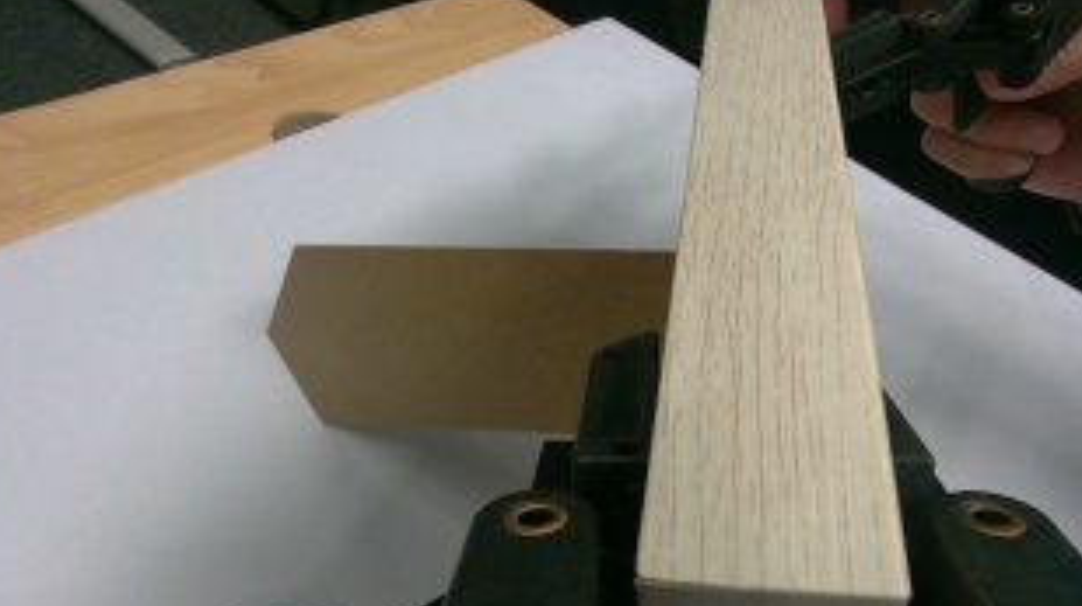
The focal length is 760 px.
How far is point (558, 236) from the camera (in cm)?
37.2
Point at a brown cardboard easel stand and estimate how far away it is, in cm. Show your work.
Location: (463, 334)
Opposite edges: (470, 428), (473, 249)
Apparent span = sqrt((473 - 470)^2 + (428 - 249)^2) = 179 px
Actual span ≈ 5.5 cm
Depth = focal length * actual span / apparent span = 760 * 5.5 / 179 = 23.4 cm
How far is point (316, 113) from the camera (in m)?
0.405
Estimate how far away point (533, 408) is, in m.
0.228
